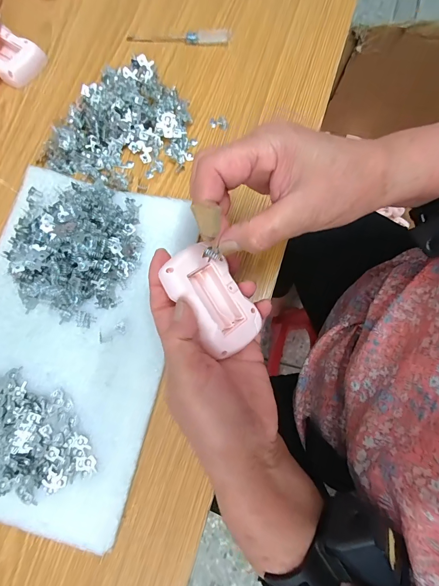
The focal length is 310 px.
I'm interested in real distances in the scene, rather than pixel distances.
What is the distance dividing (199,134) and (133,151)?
0.243ft

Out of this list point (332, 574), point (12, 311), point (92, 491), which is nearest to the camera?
point (332, 574)

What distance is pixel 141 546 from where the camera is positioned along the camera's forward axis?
25.2cm

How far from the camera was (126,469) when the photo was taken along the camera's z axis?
256mm

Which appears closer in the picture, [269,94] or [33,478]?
[33,478]

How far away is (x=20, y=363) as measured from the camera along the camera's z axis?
275 mm

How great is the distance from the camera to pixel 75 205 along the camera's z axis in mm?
283

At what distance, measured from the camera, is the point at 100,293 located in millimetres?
278

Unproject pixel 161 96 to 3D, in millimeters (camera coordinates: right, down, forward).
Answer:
(-62, -210, 328)

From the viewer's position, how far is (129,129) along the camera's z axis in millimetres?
320

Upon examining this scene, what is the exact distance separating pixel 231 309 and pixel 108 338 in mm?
115

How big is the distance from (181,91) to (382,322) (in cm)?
32.6

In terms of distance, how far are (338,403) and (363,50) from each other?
92.9 cm

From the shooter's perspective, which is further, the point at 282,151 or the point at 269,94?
the point at 269,94

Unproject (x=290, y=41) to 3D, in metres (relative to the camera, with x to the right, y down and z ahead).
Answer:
(0.081, -0.288, 0.352)

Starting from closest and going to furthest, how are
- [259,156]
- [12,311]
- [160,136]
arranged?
1. [259,156]
2. [12,311]
3. [160,136]

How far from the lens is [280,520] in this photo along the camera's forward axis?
202 millimetres

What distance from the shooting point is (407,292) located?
0.266 meters

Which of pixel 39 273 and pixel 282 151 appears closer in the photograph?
pixel 282 151

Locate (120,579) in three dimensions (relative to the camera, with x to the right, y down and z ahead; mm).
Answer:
(-80, 231, 248)

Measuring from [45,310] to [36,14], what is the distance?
0.368 m

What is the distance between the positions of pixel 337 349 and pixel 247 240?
0.639ft

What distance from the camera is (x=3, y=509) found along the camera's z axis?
24.9 cm
